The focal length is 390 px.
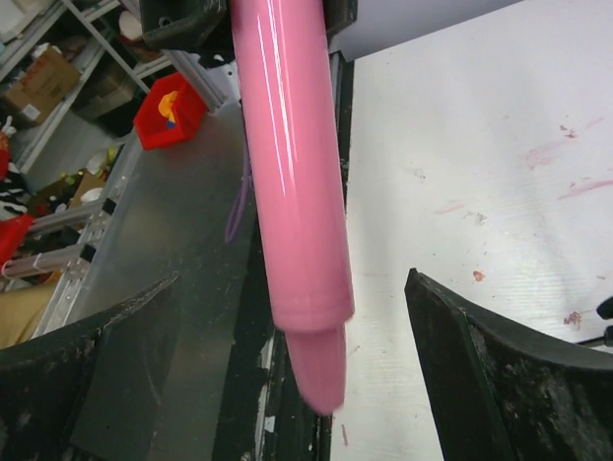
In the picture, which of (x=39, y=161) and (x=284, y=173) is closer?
(x=284, y=173)

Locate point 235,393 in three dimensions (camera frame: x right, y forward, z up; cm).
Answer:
(-8.6, 46.3, -19.5)

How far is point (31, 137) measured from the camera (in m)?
1.92

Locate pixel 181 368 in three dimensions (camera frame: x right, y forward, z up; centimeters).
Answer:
(-16.7, 51.9, -18.6)

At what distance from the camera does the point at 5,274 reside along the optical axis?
2.924 feet

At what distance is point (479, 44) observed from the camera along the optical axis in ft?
2.00

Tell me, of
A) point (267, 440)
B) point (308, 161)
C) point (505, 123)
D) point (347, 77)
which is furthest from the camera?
point (347, 77)

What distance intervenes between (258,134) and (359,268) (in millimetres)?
363

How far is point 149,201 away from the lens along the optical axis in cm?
78.9

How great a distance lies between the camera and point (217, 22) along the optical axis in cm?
13.1

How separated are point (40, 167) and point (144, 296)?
2.67 m

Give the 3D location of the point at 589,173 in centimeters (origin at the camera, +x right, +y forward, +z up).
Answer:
(31.1, 41.5, 6.3)

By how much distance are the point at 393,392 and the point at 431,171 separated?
0.28 meters

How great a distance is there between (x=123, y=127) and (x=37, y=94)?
0.83 m

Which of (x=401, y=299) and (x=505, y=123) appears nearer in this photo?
(x=401, y=299)

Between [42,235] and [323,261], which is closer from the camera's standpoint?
[323,261]

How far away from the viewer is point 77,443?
0.08 m

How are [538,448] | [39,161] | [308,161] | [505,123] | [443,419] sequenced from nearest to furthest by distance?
[538,448] → [443,419] → [308,161] → [505,123] → [39,161]

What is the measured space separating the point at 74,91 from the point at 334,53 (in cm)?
197.0

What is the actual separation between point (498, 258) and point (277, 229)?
350 millimetres

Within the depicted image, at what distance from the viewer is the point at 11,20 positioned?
193.4 cm

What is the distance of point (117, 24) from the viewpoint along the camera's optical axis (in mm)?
2301

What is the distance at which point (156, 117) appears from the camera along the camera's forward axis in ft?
2.92
